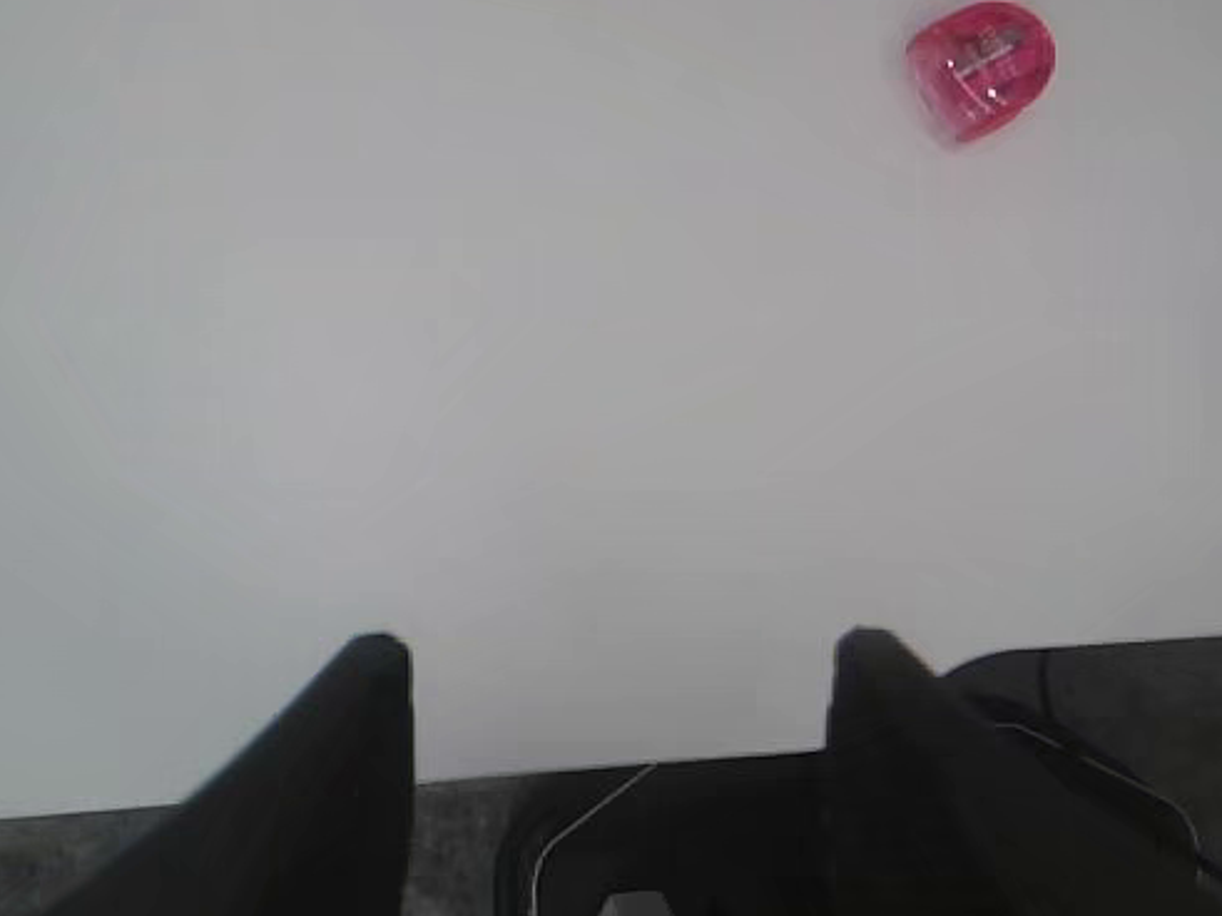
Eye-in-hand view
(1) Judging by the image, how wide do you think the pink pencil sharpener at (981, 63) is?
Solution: It's about 4.1 cm across.
